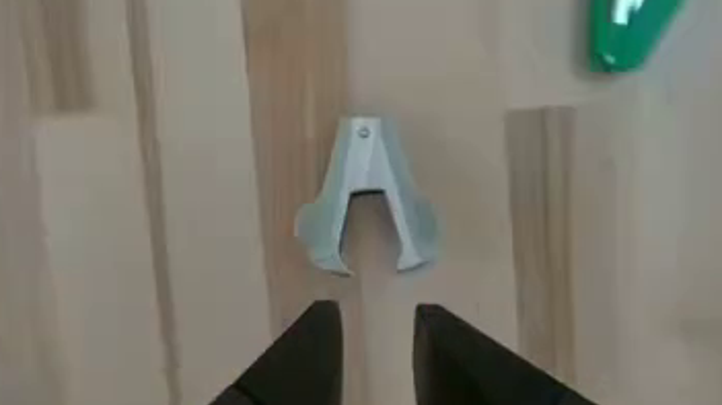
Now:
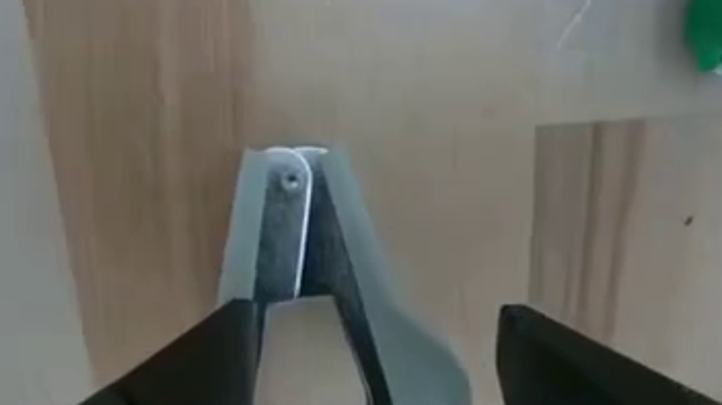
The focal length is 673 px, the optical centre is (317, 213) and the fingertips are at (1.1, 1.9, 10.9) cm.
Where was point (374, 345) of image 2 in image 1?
[398, 215]
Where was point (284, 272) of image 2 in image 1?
[357, 177]
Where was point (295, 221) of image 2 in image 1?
[364, 151]
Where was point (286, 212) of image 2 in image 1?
[360, 147]
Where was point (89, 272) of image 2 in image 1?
[265, 185]
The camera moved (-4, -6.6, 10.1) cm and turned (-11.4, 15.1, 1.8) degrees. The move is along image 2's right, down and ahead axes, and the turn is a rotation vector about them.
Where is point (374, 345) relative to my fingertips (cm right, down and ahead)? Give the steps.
Match in image 1: (398, 215)
Lens distortion: small
Corrected for the turn = (398, 215) rotated by (11.4, -15.1, -1.8) degrees = (217, 79)
Shift in y = 79 - 345 = -266 px
Pixels from centre = 79 - 213 = -134 px
Depth = (focal length × move down - pixels from centre × move ahead) / shift = (673 × (-6.6) - (-134) × 10.1) / (-266) = (-4441.8 - (-1353.4)) / (-266) = -3088.4 / (-266) = 11.6 cm
Right of the camera = (x - centre x) × depth / focal length = (374 - 317) × 11.6 / 673 = 1.0 cm
Down from the camera = (y - centre y) × depth / focal length = (345 - 213) × 11.6 / 673 = 2.3 cm
Offset = (right, down, depth) - fingertips = (1.0, 2.3, 11.6) - (1.1, 1.9, 10.9) = (-0.1, 0.4, 0.7) cm
Between the fingers? yes
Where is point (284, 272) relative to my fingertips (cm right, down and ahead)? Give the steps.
Match in image 1: (357, 177)
Lens distortion: small
Corrected for the turn = (357, 177) rotated by (11.4, -15.1, -1.8) degrees = (172, 38)
Shift in y = 38 - 272 = -234 px
Pixels from centre = 38 - 213 = -175 px
Depth = (focal length × move down - pixels from centre × move ahead) / shift = (673 × (-6.6) - (-175) × 10.1) / (-234) = (-4441.8 - (-1767.5)) / (-234) = -2674.3 / (-234) = 11.4 cm
Right of the camera = (x - centre x) × depth / focal length = (284 - 317) × 11.4 / 673 = -0.6 cm
Down from the camera = (y - centre y) × depth / focal length = (272 - 213) × 11.4 / 673 = 1.0 cm
Offset = (right, down, depth) - fingertips = (-0.6, 1.0, 11.4) - (1.1, 1.9, 10.9) = (-1.7, -0.9, 0.5) cm
Between the fingers? maybe
